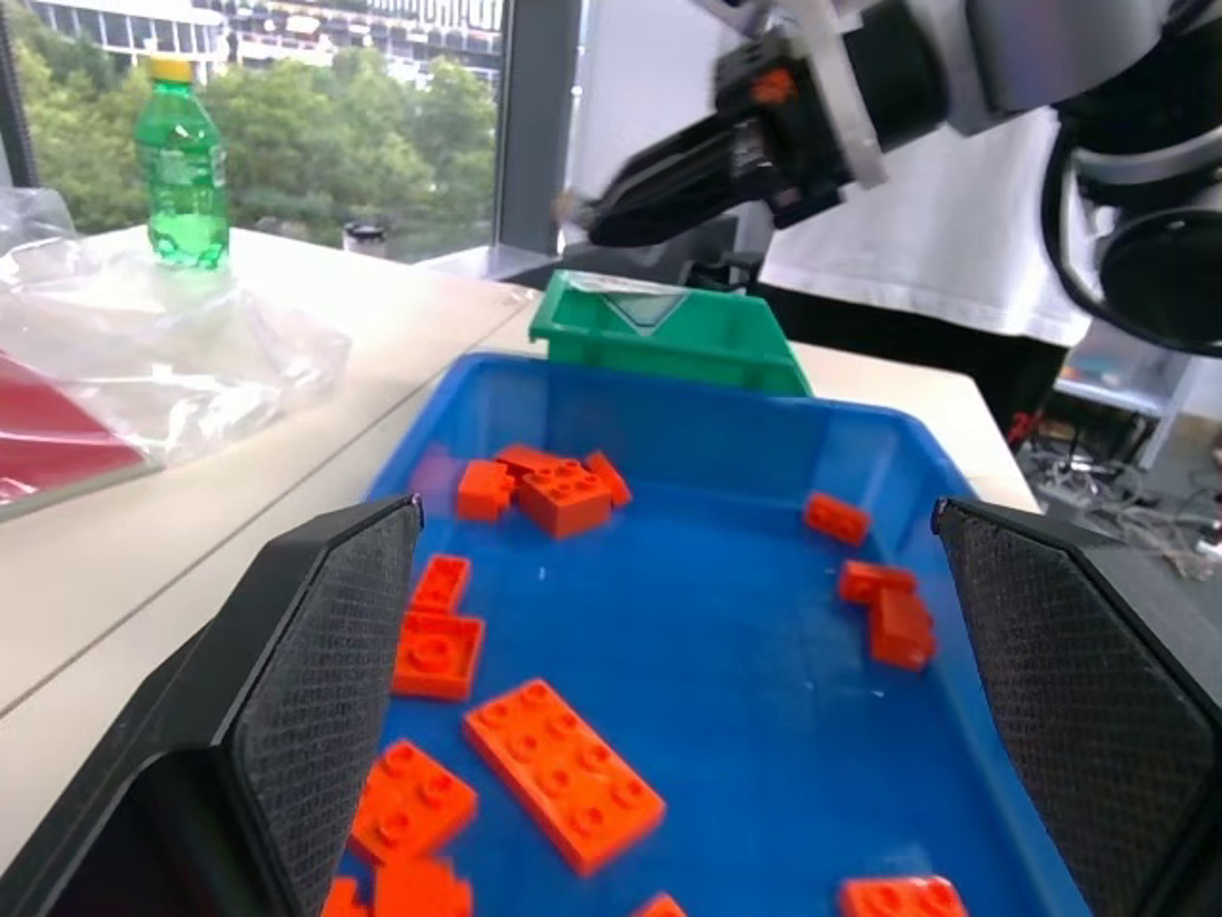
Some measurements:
For a 4 cm opening, is the orange brick near (x=592, y=803) narrow enough?
Answer:
yes
